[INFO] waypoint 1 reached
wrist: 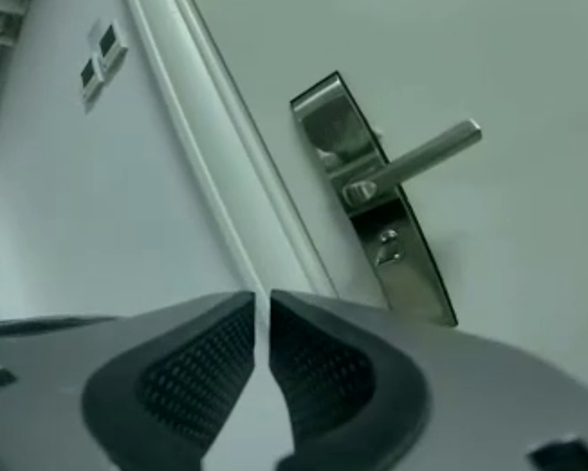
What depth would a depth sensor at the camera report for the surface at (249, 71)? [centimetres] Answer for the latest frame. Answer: Somewhere near 30.9 centimetres.
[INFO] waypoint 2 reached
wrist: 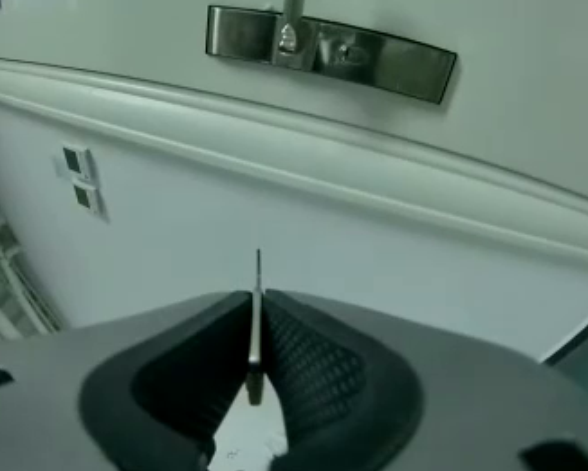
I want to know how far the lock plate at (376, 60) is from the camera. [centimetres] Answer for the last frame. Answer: Maybe 28.4 centimetres.
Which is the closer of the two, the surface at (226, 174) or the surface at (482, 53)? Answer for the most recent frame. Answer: The surface at (482, 53), it seems.
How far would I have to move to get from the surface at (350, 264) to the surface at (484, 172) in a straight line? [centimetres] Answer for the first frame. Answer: Just about 18.5 centimetres.
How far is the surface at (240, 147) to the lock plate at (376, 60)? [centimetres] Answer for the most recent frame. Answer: roughly 22.9 centimetres
